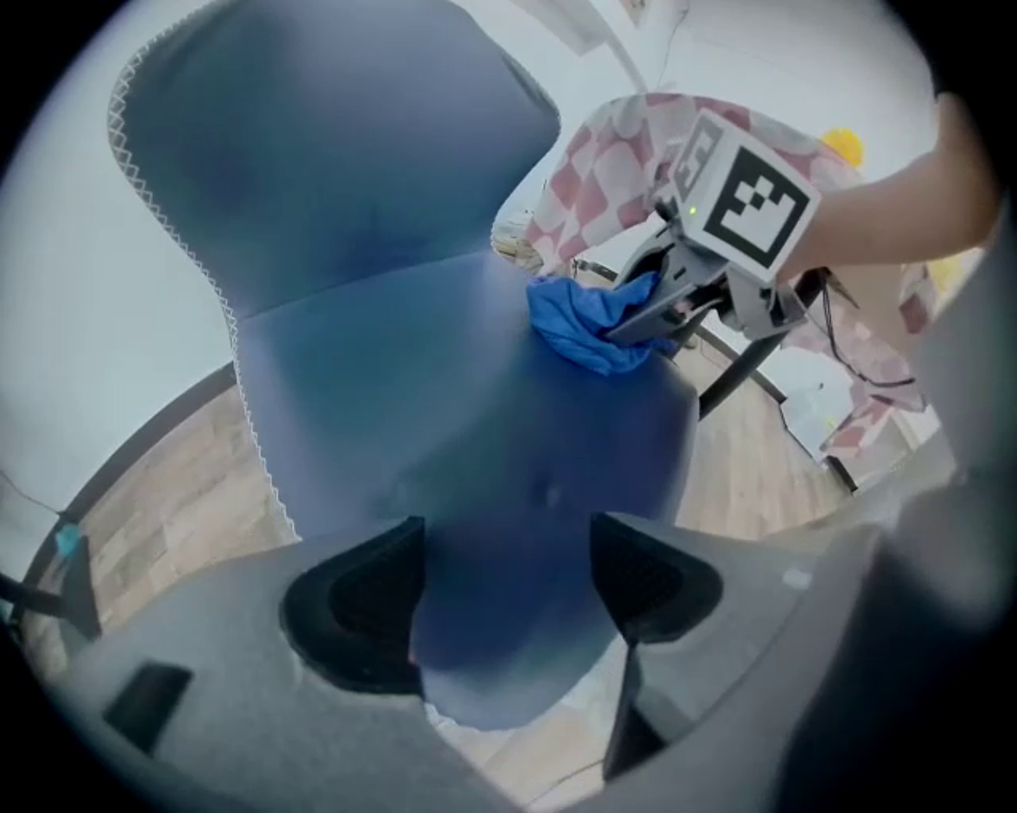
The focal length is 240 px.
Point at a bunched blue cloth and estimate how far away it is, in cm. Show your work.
Pixel: (585, 324)
Endpoints: (599, 287), (604, 375)
Size in pixels = √((604 − 599)² + (375 − 287)²) = 88 px
Actual size ≈ 7.6 cm
Depth = focal length × actual size / size in pixels = 240 × 7.6 / 88 = 20.7 cm
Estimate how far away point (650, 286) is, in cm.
15.5
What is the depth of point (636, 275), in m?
0.196
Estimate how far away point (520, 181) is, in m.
0.289
